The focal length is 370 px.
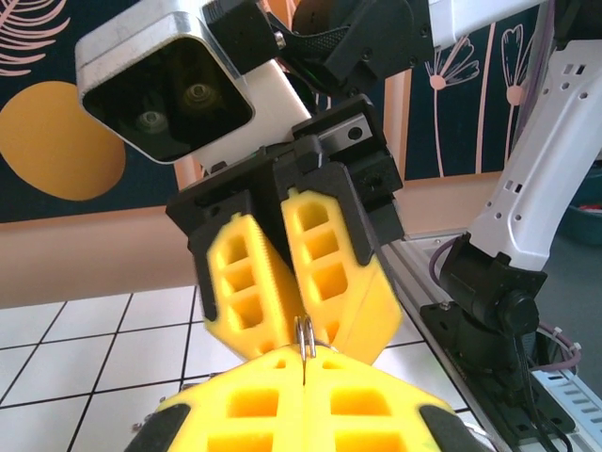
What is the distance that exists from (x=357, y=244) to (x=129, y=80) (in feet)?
0.273

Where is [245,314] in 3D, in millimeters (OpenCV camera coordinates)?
(-18, 28, 123)

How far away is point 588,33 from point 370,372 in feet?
1.191

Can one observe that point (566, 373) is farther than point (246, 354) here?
Yes

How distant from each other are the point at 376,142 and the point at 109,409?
40.9 cm

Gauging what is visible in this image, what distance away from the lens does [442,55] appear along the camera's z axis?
0.590m

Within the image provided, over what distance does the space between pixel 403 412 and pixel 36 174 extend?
26.62 inches

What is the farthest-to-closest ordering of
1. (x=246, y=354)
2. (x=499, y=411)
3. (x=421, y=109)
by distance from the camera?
(x=421, y=109), (x=499, y=411), (x=246, y=354)

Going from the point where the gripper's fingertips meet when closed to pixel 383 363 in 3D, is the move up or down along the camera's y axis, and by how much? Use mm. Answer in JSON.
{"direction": "down", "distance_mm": 126}

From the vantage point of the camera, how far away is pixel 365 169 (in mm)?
158

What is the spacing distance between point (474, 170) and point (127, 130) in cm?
68.2

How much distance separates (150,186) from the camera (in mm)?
609

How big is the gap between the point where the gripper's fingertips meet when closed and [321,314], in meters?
0.019

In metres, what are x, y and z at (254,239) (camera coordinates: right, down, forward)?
(-0.016, 0.004, 0.130)

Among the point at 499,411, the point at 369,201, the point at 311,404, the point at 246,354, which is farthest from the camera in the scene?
the point at 499,411

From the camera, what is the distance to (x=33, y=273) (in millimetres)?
635

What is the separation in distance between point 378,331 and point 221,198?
3.18 inches

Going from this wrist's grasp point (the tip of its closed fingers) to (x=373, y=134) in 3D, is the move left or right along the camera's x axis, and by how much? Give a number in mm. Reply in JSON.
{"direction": "right", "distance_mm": 30}

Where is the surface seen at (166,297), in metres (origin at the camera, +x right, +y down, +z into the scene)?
(-0.207, 0.107, 0.576)

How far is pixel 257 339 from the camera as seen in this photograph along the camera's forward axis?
0.113 meters

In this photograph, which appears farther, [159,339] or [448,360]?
[159,339]

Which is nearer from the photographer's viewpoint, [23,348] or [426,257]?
[23,348]

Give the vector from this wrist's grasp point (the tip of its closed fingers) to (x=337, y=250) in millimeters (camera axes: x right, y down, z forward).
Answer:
(11, -27, 29)

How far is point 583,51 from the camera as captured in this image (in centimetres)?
29.6

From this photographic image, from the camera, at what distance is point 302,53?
19.6cm

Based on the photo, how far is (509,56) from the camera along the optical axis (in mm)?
608

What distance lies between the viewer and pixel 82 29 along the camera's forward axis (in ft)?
1.659
